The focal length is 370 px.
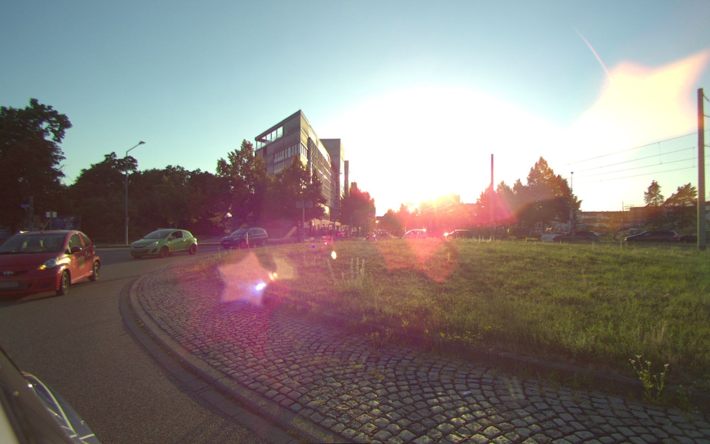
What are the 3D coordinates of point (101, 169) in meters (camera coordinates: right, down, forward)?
(-42.31, -8.52, 62.82)

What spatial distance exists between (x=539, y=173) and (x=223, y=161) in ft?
180

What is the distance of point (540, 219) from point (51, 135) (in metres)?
74.2

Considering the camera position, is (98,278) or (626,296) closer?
(626,296)

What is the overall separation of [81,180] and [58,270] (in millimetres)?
64221

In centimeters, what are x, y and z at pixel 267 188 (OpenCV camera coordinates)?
(-1054, -395, 4721)

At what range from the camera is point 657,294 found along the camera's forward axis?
6.19 meters

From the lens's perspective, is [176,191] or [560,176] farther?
[560,176]

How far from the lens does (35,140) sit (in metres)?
42.1

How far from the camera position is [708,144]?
64.1 ft

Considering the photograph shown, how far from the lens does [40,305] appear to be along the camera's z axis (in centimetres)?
731

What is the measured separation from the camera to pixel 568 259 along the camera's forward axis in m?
11.6

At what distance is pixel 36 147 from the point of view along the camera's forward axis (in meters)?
39.4

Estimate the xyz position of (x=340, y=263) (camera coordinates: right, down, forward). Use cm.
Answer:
(-30, 132, 1179)

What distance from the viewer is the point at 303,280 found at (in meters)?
8.47

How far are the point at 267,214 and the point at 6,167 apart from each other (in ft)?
88.8

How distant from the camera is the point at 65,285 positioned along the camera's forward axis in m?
8.65

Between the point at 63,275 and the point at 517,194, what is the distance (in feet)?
236

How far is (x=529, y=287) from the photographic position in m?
7.05

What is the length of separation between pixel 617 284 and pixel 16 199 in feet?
174

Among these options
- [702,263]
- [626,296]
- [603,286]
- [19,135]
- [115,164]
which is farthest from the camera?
[115,164]

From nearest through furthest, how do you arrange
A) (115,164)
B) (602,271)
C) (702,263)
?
(602,271), (702,263), (115,164)
